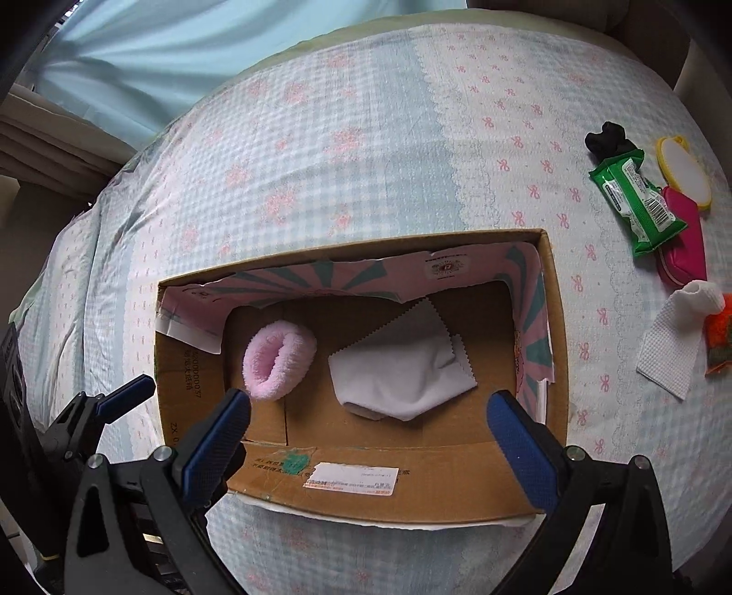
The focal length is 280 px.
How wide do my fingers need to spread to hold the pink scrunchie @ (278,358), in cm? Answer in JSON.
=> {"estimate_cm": 5.6}
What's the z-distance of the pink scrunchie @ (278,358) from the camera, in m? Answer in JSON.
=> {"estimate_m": 0.226}
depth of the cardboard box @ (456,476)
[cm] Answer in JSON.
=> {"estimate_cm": 16.5}
